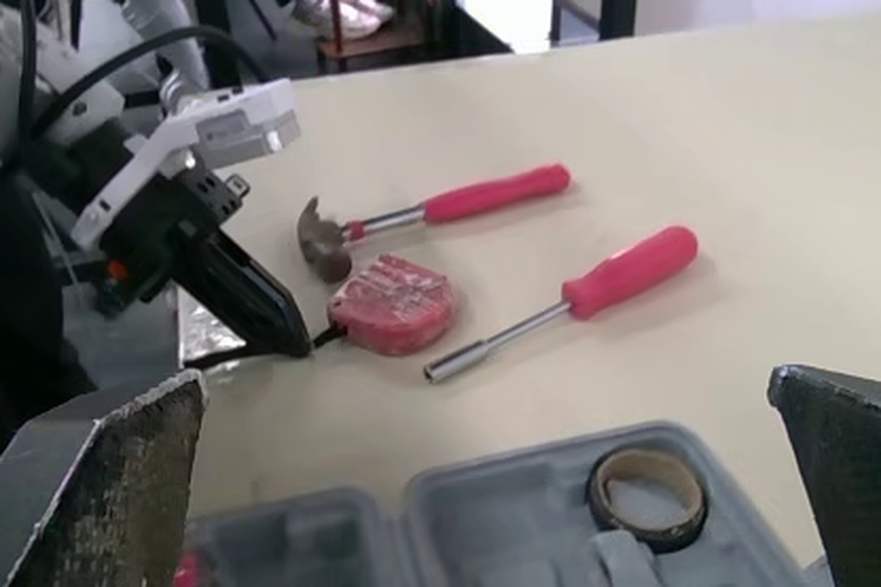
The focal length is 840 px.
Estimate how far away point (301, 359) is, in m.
0.405
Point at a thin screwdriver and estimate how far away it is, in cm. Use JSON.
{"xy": [651, 261], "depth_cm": 42.3}
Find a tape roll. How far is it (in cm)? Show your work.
Pixel: (666, 471)
Endpoints: (593, 468), (705, 524)
Apparent size = √((705 - 593)² + (524 - 468)²) = 125 px
True size ≈ 4.3 cm
Depth = focal length · true size / apparent size = 840 · 4.3 / 125 = 28.9 cm
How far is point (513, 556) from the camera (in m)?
0.287
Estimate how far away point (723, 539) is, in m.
0.285
